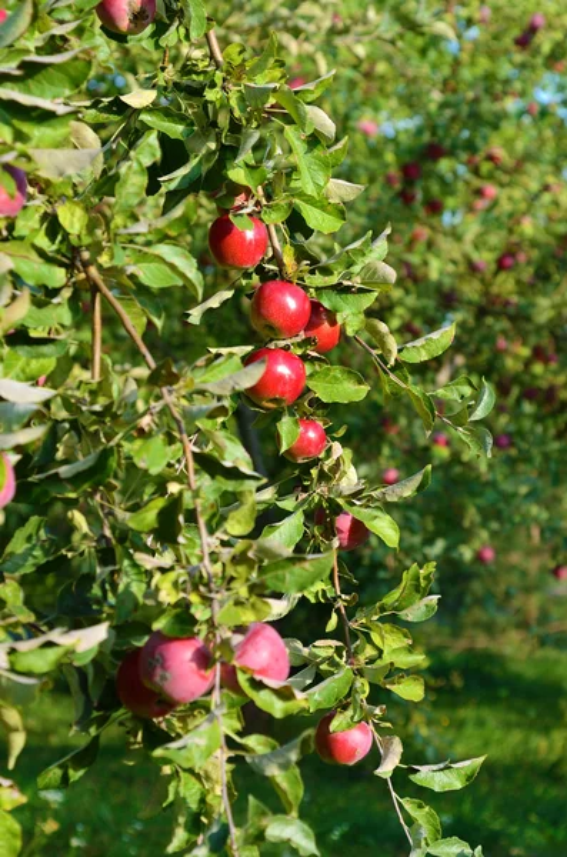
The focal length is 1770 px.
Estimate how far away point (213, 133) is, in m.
1.848
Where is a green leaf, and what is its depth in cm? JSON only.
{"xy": [447, 774], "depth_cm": 181.1}
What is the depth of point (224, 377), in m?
1.567
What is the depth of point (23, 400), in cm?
153.1
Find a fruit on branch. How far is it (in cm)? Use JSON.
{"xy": [176, 667], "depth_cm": 150.0}
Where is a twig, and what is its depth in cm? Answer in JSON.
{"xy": [392, 789], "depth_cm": 176.5}
